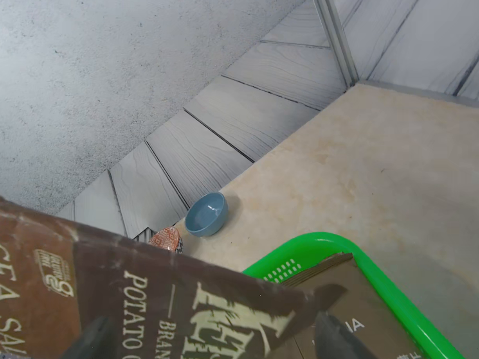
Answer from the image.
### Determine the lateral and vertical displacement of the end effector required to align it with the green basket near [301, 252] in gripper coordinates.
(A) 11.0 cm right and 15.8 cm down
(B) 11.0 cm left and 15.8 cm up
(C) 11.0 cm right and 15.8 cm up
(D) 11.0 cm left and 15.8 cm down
A

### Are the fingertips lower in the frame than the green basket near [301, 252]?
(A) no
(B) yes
B

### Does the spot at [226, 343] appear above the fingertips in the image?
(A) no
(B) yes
A

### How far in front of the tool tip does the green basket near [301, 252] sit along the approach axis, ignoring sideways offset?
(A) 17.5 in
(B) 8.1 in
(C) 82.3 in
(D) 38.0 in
B

